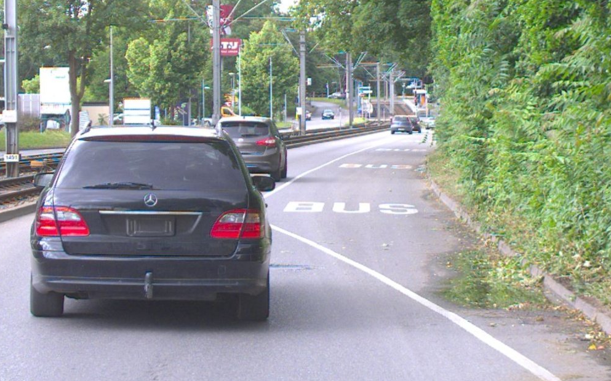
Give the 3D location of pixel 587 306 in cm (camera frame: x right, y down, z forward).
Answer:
(230, 94, 1720)

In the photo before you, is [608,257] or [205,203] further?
[608,257]

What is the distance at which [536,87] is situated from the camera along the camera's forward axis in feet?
90.2

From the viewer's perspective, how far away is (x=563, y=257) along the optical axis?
19.9 metres

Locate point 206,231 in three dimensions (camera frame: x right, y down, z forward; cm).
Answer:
(-66, 27, 1412)

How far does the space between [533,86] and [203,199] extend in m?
13.9

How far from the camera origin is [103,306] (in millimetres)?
14654

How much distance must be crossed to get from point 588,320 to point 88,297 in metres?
3.98

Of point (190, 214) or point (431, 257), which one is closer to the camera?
point (190, 214)

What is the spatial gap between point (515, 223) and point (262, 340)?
1154 cm

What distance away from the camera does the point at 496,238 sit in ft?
87.6

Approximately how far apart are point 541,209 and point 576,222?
3.54 metres

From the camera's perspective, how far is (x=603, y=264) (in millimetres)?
18468

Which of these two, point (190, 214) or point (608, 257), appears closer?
point (190, 214)

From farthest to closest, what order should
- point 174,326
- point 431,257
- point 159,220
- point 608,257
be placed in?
point 431,257 > point 608,257 > point 174,326 > point 159,220

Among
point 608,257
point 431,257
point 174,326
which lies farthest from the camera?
point 431,257

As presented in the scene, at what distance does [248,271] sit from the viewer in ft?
47.5

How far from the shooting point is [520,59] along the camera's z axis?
2799 centimetres

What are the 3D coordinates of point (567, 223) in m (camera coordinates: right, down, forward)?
(2.70, 0.34, 21.81)

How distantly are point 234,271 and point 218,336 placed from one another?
644mm

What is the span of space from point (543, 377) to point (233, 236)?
2.75 m

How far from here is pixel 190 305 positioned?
14.6 m

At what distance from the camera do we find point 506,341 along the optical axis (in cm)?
1472
